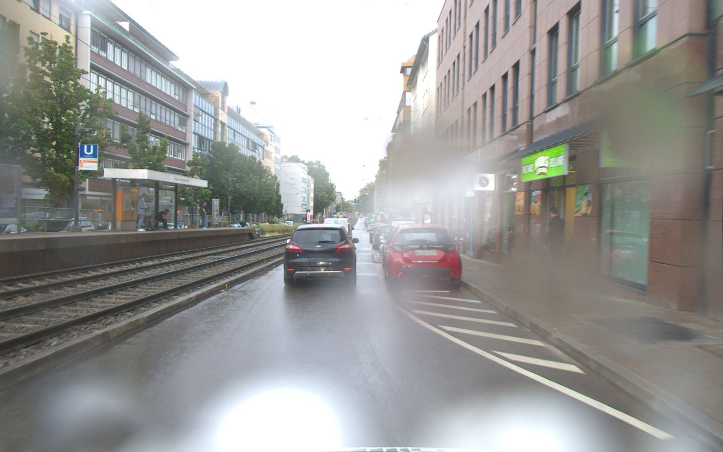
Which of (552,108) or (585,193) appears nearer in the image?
(585,193)

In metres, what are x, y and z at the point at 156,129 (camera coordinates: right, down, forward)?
(-21.95, -9.23, 63.19)

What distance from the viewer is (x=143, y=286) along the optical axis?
16.1 metres

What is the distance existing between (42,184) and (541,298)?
40.0m

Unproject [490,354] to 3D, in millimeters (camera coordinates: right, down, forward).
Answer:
(1474, 1514, 7315)

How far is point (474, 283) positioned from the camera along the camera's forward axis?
14.6 meters

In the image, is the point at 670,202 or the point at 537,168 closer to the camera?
the point at 670,202

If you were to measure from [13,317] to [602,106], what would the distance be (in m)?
11.6

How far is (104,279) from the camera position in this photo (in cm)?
1736

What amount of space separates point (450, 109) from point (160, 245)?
57.0 ft

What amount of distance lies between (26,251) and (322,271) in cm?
924

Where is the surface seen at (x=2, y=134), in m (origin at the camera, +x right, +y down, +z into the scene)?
(-17.89, -4.12, 29.83)

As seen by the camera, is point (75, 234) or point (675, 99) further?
point (75, 234)

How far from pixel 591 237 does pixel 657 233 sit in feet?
9.89

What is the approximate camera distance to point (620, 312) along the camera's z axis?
31.9ft

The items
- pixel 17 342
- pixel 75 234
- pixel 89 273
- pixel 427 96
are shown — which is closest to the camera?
pixel 17 342

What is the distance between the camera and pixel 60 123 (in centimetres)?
3669

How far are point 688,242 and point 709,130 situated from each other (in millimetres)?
1612

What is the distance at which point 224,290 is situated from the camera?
45.9ft

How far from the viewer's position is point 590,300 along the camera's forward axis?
11.0 m

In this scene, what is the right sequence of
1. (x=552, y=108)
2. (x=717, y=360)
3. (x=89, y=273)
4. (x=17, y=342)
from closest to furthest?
(x=717, y=360)
(x=17, y=342)
(x=552, y=108)
(x=89, y=273)

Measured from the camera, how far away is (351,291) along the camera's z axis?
14.1 metres

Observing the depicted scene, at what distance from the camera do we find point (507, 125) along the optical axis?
69.0ft
